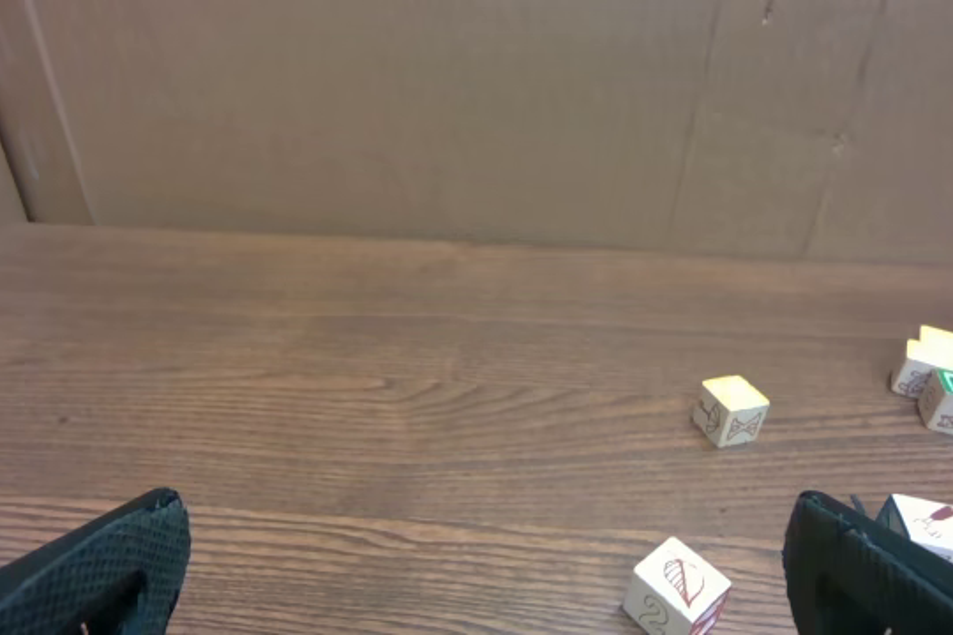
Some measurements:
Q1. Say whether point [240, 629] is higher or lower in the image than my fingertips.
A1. lower

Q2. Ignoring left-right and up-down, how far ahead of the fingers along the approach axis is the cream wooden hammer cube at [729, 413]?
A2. 21.0 centimetres

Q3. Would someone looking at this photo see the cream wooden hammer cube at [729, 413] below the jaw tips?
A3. no

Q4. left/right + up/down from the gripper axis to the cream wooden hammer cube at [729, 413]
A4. 14.9 centimetres right and 12.7 centimetres down

